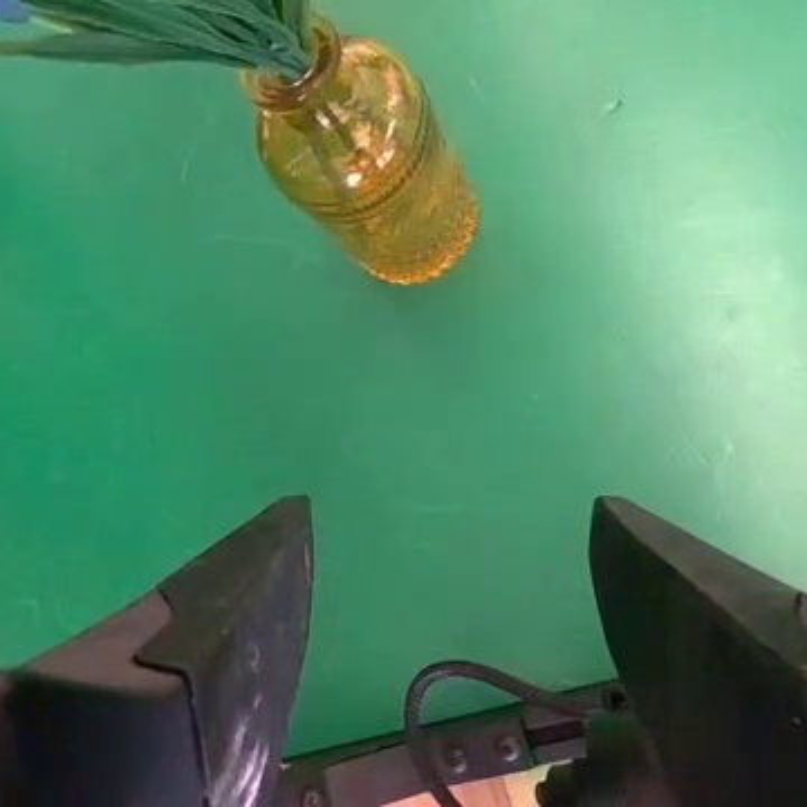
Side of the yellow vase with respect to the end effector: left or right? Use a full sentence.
Horizontally, the yellow vase is offset from the gripper to the left.
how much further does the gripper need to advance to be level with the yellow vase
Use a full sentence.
In the gripper's forward direction, the gap from the tips to the yellow vase measures 14.9 cm.
